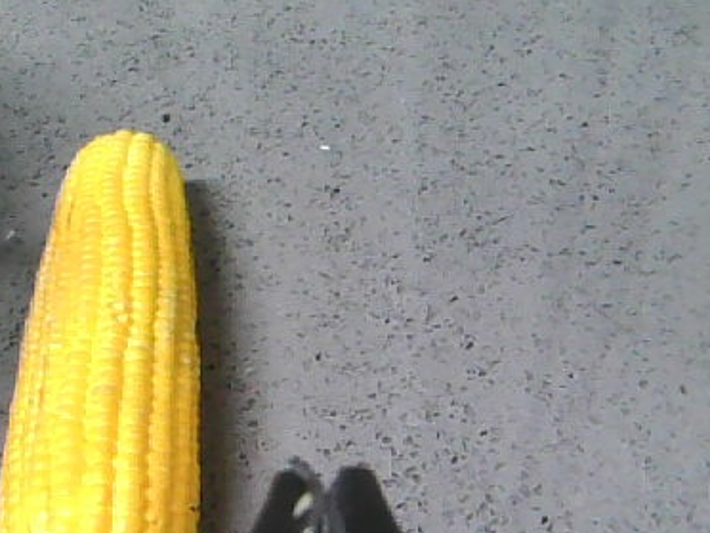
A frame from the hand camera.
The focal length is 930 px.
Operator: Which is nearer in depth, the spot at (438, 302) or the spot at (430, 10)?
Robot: the spot at (438, 302)
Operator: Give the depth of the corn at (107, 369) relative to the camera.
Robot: 9.7 inches
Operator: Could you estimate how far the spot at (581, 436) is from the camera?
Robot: 11.0 inches
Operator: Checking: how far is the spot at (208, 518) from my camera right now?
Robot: 10.5 inches
